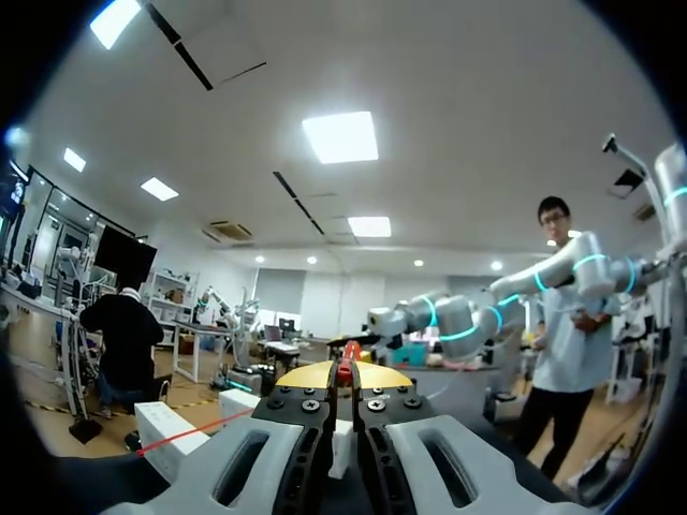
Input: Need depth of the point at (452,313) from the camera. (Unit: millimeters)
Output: Approx. 526mm
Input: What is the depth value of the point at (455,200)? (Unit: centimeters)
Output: Approx. 258.4cm
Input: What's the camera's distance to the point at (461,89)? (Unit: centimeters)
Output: Approx. 114.2cm
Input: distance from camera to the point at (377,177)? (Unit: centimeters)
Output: Approx. 236.9cm
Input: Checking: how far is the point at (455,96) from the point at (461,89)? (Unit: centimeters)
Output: Approx. 7.9cm
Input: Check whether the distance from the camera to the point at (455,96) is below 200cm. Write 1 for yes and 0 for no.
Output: 1
